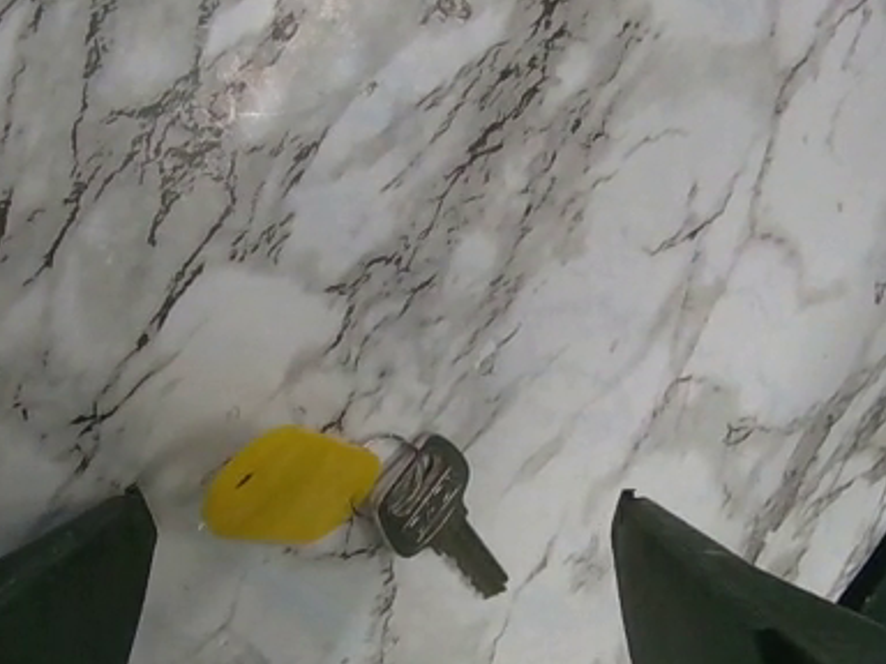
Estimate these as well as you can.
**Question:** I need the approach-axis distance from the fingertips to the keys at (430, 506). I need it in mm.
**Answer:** 26

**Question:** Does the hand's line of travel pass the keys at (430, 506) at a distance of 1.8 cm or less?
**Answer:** No

